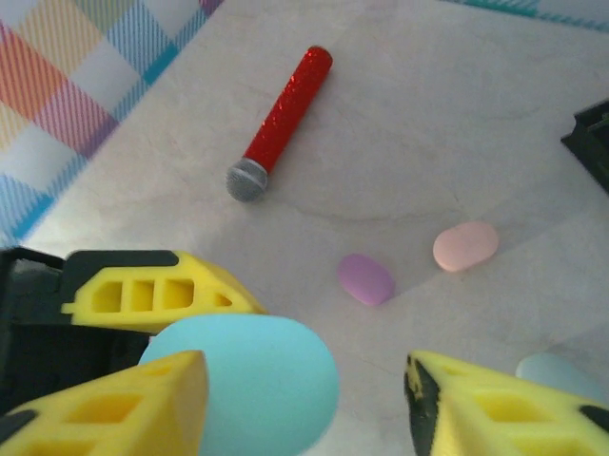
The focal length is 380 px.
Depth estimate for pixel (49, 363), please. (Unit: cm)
Looks like 13.2 cm.
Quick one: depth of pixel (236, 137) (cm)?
That's 52.2 cm.
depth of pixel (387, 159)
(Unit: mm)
440 mm or so.
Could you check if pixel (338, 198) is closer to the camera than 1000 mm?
yes
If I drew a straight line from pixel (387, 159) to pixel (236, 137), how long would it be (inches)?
About 8.4 in apart.
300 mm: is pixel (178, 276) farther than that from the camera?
no
